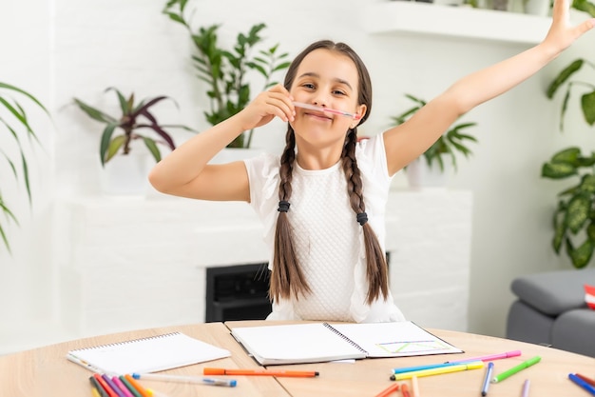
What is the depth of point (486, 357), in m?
1.217
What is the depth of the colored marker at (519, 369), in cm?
114.9
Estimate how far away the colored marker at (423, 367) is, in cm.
113.0
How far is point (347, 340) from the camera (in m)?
1.258
